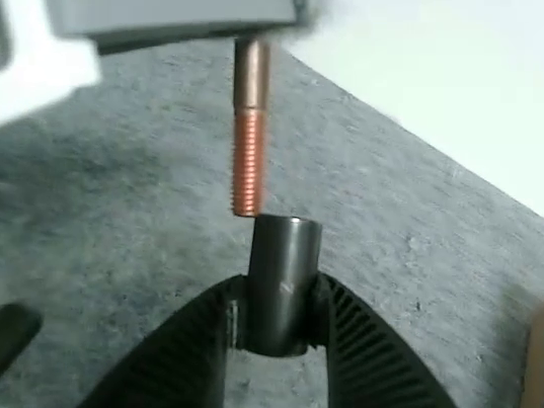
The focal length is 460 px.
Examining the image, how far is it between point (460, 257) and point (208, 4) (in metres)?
0.30

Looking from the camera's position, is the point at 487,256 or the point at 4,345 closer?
the point at 4,345

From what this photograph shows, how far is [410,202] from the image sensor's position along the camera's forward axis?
37.0 cm

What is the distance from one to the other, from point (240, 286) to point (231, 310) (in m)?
0.01

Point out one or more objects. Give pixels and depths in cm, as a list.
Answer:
- copper bolt (248, 140): 12.7 cm
- black sleeve (283, 251): 12.3 cm

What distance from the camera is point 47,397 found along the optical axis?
18.9 cm

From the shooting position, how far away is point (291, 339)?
0.12 meters

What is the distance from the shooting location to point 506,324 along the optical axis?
0.974ft

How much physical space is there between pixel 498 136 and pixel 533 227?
0.296 ft

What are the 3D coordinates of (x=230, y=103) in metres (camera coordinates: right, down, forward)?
(-0.036, -0.087, 0.400)

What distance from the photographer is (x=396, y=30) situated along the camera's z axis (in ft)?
1.45

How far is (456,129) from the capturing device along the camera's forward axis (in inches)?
17.38

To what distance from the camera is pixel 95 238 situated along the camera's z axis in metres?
0.25

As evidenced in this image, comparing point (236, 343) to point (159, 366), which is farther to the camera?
point (236, 343)

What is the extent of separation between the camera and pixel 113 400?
0.262 ft

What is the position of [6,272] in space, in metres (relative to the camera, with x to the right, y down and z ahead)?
(-0.125, 0.032, 0.224)

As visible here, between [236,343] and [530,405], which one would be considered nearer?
[236,343]

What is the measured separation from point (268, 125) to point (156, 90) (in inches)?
3.77
